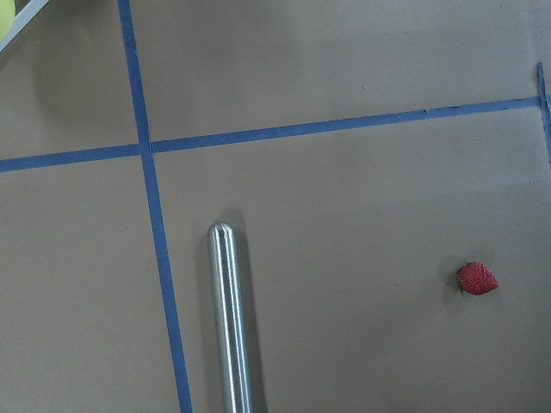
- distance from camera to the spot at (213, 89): 35.5 cm
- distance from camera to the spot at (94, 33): 33.9 cm
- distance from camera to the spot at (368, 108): 37.9 cm
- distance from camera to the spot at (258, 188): 35.9 cm
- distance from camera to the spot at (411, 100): 38.7 cm
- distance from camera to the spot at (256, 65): 36.2 cm
